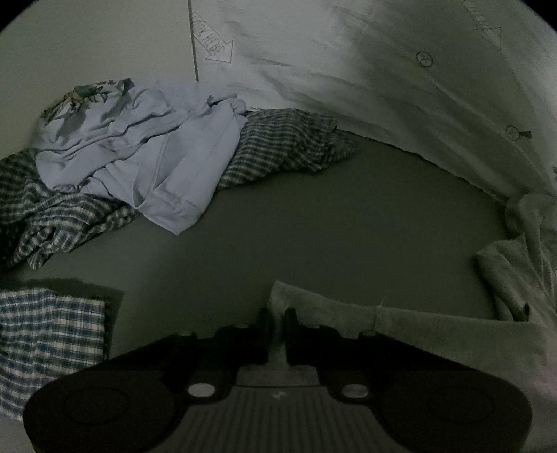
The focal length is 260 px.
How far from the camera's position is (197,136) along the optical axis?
272 mm

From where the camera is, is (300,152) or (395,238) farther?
(300,152)

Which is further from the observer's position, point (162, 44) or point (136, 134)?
point (162, 44)

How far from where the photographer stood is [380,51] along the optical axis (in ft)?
1.029

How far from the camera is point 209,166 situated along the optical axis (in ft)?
0.841

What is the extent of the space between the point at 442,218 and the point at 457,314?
0.144 meters

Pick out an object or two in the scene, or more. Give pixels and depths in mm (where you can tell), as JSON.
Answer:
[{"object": "crumpled plaid shirt", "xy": [279, 146], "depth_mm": 281}, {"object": "white sheet", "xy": [400, 87], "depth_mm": 342}, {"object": "folded plaid cloth", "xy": [49, 335]}, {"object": "dark table", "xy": [313, 227], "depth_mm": 237}, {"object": "light blue garment", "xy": [139, 150], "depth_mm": 227}]

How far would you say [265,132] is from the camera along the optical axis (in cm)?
29.3

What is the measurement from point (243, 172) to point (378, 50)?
1.094ft

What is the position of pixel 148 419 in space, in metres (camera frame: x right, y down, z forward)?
(-0.030, 0.038, 0.045)

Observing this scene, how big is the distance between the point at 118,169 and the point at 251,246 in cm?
14.5

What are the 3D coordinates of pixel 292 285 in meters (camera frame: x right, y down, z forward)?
(0.011, 0.024, 0.190)

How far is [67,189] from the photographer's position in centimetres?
17.2

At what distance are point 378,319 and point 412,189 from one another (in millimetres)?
231

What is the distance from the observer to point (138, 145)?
228 mm

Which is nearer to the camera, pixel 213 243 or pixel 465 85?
pixel 213 243

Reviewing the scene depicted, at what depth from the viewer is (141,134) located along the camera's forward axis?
229mm

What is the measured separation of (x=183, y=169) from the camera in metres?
0.244
